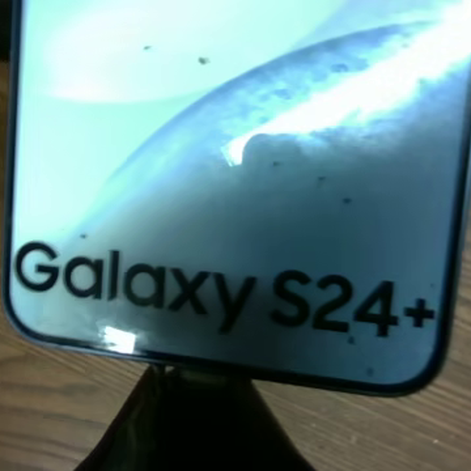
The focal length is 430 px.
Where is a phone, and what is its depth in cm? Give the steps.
Position in the image: (237, 170)
Opposite edges: (7, 182), (468, 198)
Size in the image = √((468 - 7)² + (198 - 182)²) = 461 px
Actual size ≈ 7.0 cm
Depth = focal length × actual size / size in the image = 430 × 7.0 / 461 = 6.5 cm
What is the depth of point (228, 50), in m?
0.063
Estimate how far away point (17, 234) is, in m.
0.070
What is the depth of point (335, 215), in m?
0.060
